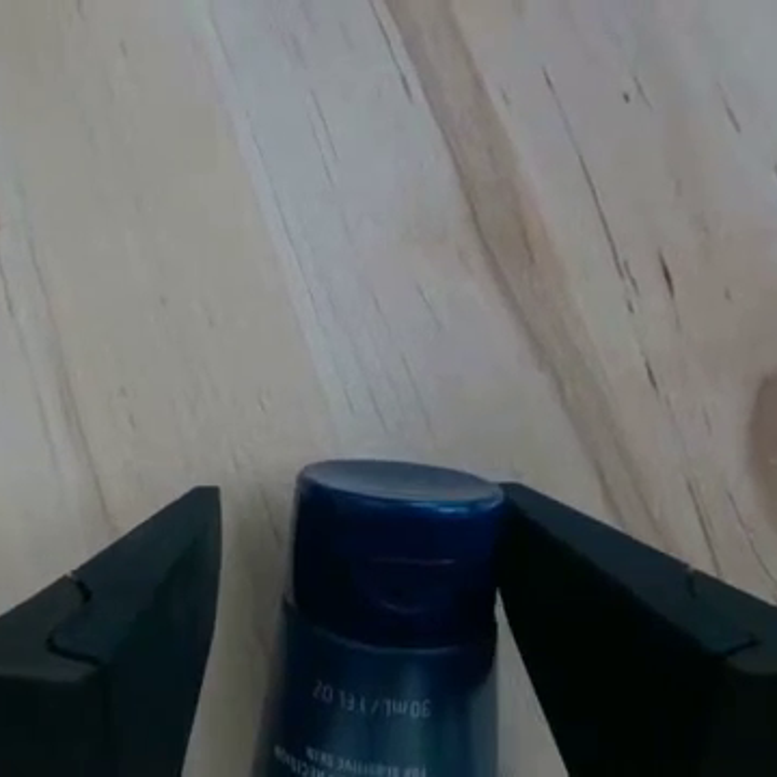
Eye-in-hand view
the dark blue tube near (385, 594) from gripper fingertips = 0.025 metres
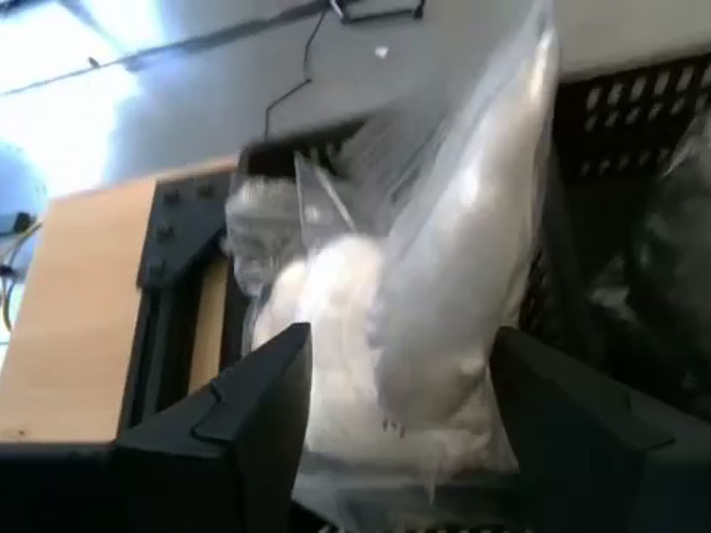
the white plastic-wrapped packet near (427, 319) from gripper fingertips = 0.012 metres
